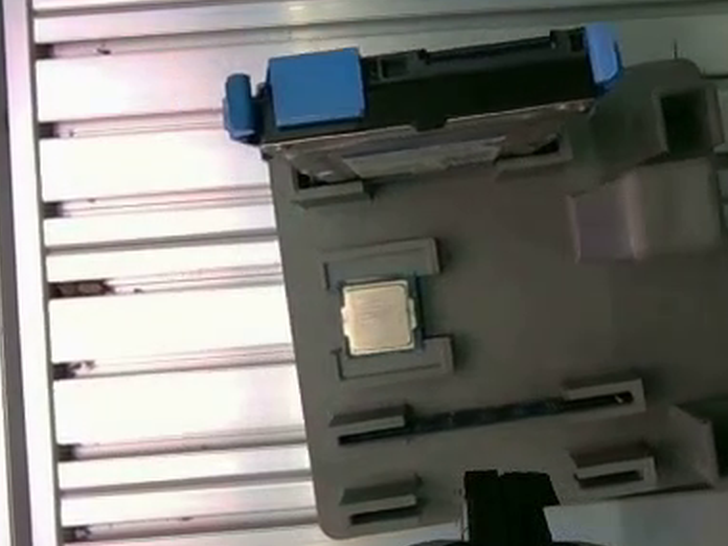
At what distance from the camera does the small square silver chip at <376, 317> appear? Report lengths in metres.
About 0.359 metres.
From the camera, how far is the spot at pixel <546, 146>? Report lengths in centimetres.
About 33.1 centimetres.
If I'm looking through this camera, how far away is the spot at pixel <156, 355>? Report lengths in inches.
About 15.4 inches.
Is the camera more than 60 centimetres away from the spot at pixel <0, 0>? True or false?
False.
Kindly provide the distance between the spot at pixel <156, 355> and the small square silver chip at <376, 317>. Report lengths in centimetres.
About 11.4 centimetres.
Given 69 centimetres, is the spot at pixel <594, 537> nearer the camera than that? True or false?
True.
